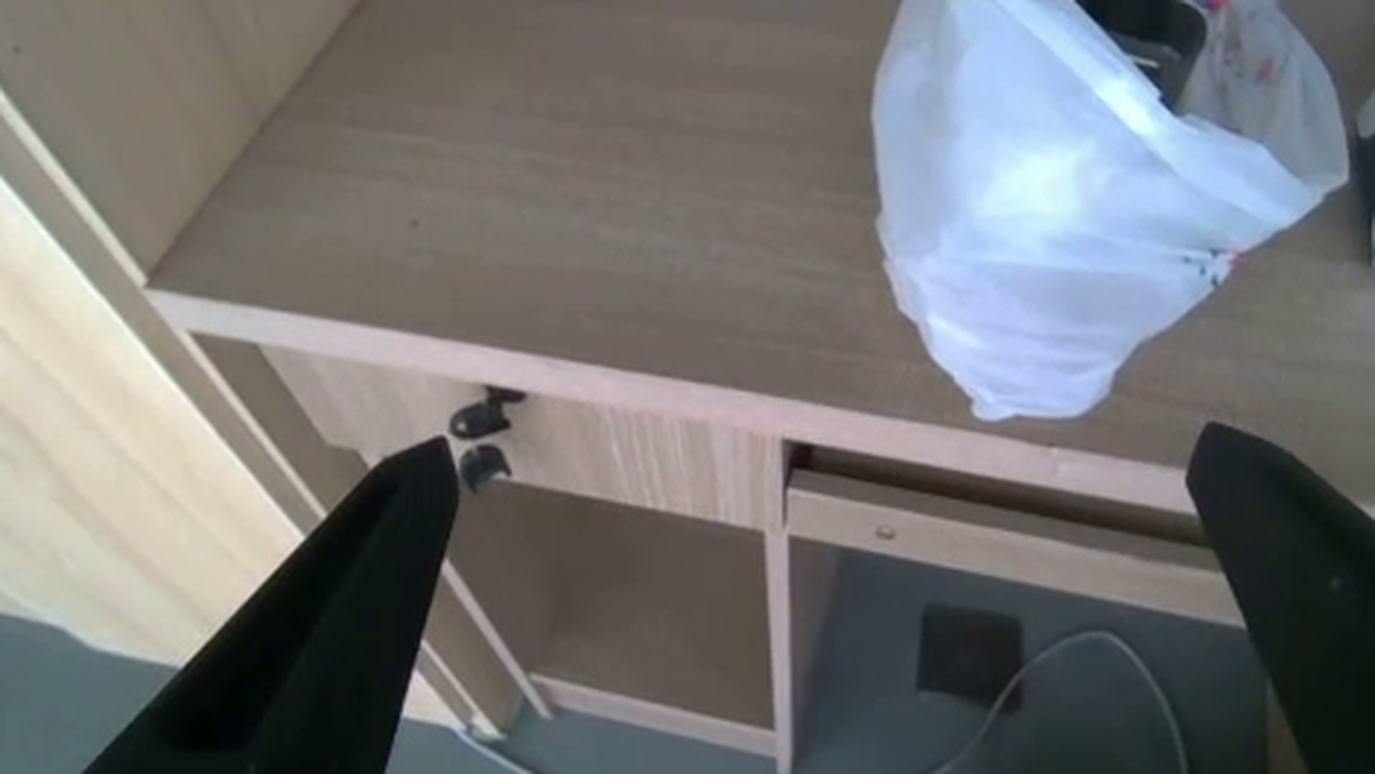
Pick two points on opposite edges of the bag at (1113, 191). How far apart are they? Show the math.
True size ≈ 15.4 cm
Endpoints: (880, 191), (1332, 191)
Size in pixels = 1332 − 880 = 452 px
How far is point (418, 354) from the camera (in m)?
0.400
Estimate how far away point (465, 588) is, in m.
0.745
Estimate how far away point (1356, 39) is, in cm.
50.7
